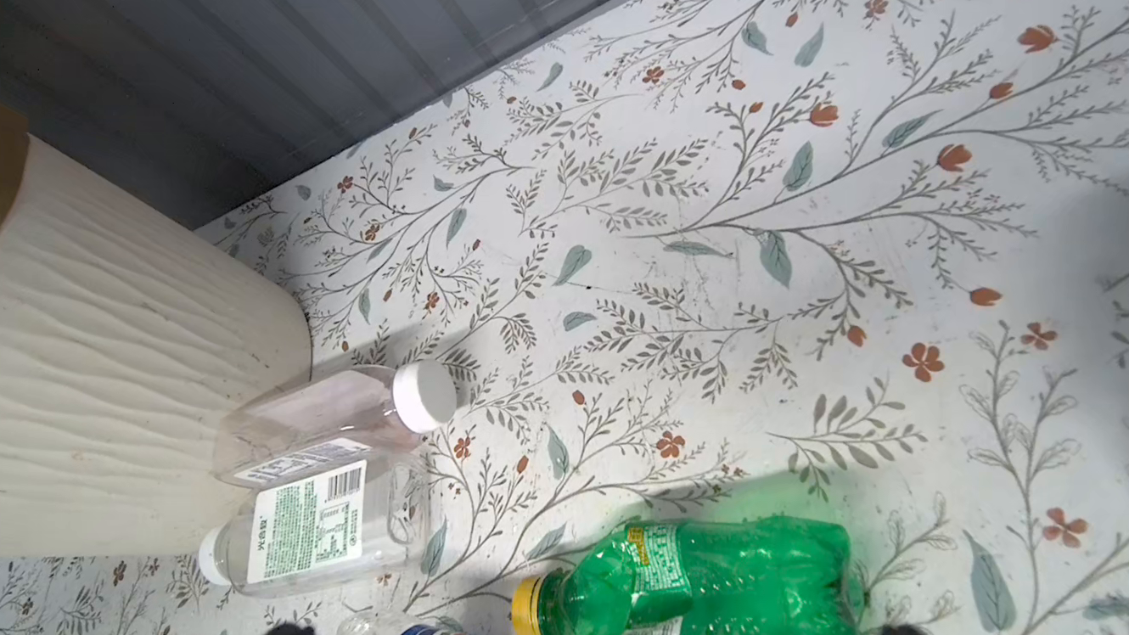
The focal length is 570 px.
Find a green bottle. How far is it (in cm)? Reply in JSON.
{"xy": [702, 609], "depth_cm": 23.3}
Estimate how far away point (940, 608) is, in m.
0.234
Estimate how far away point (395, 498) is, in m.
0.337
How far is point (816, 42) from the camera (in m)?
0.357
